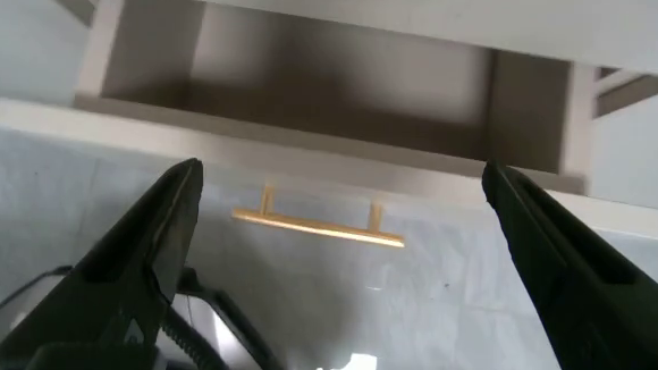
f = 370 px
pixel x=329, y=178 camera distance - 22.7 cm
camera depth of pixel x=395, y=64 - 38.2 cm
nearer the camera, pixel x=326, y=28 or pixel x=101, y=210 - pixel x=326, y=28
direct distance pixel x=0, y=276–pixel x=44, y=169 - 23.6 cm
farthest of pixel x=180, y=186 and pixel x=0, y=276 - pixel x=0, y=276
